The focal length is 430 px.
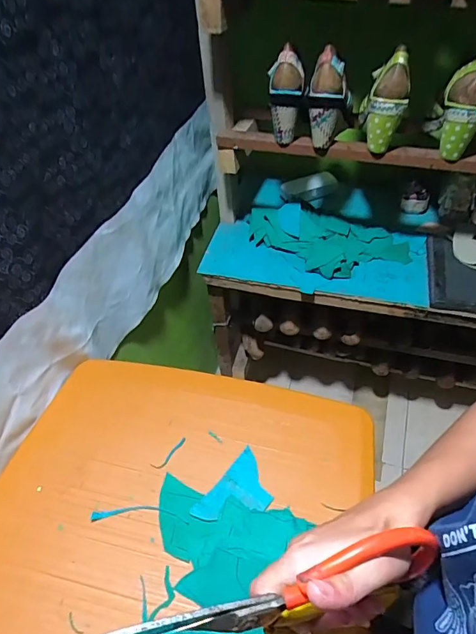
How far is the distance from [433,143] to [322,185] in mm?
297

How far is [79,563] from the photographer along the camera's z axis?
481 millimetres

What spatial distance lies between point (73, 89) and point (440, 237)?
0.850 meters

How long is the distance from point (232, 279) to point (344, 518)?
2.324ft

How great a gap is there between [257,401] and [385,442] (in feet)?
2.706

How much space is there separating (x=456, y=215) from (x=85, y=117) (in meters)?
0.933

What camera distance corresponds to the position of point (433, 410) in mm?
1383

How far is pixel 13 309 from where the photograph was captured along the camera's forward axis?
1.736ft

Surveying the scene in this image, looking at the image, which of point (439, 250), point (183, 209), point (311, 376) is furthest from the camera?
point (311, 376)

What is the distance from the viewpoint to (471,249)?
995 mm

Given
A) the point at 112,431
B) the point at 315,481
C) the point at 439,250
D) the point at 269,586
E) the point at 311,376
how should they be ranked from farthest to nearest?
the point at 311,376
the point at 439,250
the point at 112,431
the point at 315,481
the point at 269,586

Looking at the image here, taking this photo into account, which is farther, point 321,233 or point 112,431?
point 321,233

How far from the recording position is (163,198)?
83.1 cm

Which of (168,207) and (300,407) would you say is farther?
(168,207)

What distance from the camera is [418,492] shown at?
0.290m

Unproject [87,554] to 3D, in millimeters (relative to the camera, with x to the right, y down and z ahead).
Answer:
(-175, 277, 488)

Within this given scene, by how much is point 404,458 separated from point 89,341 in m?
1.026

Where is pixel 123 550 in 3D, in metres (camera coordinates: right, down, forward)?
(-0.134, 0.273, 0.488)

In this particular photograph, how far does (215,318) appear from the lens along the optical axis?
1.091 meters

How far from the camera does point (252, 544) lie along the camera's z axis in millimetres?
451

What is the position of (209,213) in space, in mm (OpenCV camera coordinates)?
(-68, -254, 1080)

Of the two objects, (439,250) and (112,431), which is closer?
(112,431)

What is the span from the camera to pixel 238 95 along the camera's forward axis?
0.859 metres
